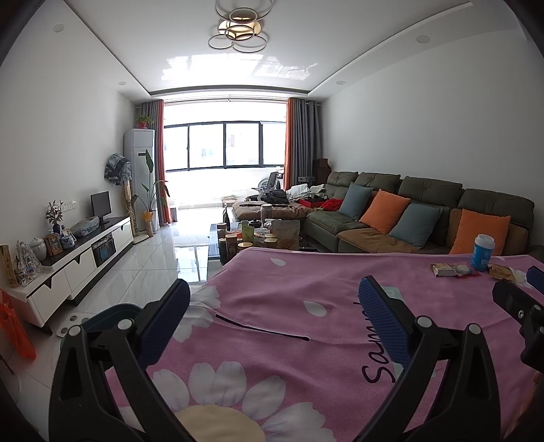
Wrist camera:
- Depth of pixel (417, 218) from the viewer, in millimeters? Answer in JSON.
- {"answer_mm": 1363}
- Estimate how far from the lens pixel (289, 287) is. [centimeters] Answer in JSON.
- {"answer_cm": 32.3}
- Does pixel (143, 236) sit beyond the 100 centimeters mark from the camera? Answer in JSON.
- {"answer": true}
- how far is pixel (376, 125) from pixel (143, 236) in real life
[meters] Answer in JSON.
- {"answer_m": 3.610}
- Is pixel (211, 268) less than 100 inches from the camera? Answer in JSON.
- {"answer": true}
